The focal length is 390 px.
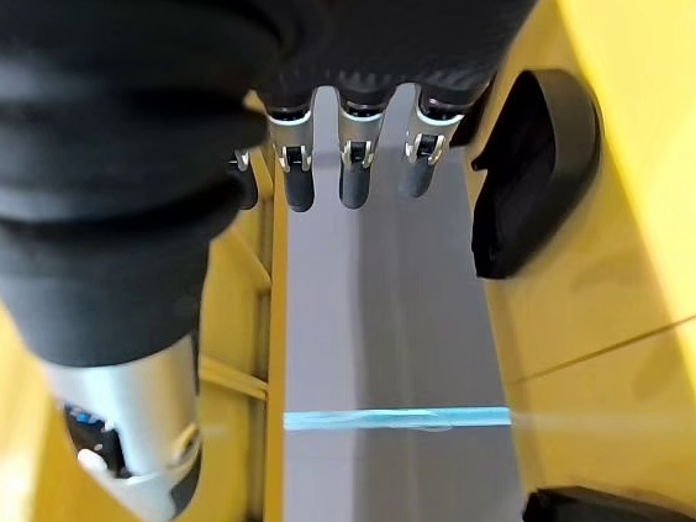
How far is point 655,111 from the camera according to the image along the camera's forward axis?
0.243 metres

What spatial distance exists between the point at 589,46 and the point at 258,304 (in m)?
0.450

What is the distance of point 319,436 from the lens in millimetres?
753

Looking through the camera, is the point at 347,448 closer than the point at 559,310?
No

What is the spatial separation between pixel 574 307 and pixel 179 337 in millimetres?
348

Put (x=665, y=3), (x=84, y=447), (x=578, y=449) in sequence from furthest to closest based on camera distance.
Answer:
(x=578, y=449) → (x=665, y=3) → (x=84, y=447)

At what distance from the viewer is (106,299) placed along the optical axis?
59 mm

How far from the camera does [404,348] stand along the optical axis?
0.785 m

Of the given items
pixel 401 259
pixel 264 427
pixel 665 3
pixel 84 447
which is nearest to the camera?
pixel 84 447

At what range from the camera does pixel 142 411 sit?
0.070 m

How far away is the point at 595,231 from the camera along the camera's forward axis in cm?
30.5

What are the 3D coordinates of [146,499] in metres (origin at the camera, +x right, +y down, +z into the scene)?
(-0.042, 0.050, 0.080)

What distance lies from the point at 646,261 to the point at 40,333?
0.307 m

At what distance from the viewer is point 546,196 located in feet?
1.038

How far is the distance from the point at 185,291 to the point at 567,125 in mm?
312

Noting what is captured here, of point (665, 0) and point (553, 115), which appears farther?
point (553, 115)

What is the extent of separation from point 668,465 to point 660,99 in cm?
22.1

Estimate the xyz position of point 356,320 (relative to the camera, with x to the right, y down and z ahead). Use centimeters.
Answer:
(1.7, 12.6, 82.0)

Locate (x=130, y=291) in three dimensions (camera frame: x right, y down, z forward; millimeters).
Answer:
(-33, 5, 59)

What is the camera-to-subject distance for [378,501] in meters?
0.700

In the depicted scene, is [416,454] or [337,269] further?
[337,269]

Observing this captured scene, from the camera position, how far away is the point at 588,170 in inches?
11.87

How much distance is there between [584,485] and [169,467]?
0.367 metres
